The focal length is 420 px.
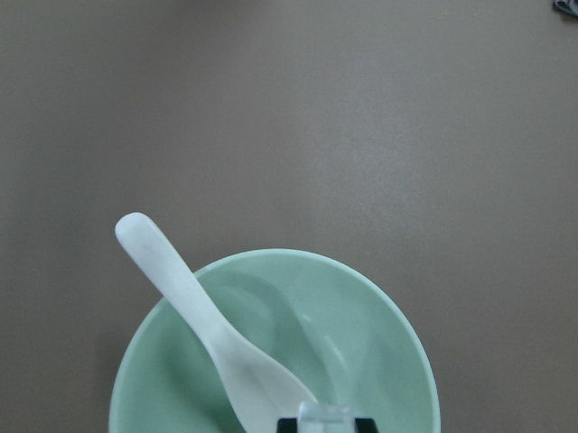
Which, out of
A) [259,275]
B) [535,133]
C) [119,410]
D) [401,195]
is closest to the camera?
[119,410]

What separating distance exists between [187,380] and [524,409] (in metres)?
0.18

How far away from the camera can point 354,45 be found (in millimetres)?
346

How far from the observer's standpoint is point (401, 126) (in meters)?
0.31

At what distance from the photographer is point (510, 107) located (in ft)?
1.05

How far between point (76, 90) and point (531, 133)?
1.125 ft

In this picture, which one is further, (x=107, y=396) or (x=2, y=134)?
(x=2, y=134)

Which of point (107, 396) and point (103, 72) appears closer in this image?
point (107, 396)

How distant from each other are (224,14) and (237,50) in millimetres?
45

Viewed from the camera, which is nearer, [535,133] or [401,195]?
[401,195]

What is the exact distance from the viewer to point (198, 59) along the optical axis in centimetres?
33.3

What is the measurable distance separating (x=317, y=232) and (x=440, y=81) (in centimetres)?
16.7

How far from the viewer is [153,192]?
0.28 metres

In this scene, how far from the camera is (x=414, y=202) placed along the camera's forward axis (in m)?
0.28

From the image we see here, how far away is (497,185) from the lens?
288mm

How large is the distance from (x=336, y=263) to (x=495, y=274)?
122 mm

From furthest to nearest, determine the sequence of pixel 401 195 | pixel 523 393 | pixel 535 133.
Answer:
pixel 535 133, pixel 401 195, pixel 523 393

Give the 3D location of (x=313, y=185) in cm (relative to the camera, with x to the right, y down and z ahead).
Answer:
(1.6, -2.0, 28.4)

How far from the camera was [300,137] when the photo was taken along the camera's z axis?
0.30m

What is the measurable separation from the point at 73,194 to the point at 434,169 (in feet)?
0.81

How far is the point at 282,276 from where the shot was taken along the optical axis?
0.684 feet

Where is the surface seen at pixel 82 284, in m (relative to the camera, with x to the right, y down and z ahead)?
(-0.123, 0.041, 0.248)

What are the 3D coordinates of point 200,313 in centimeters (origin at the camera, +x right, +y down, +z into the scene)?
(-4.0, 4.5, 18.9)
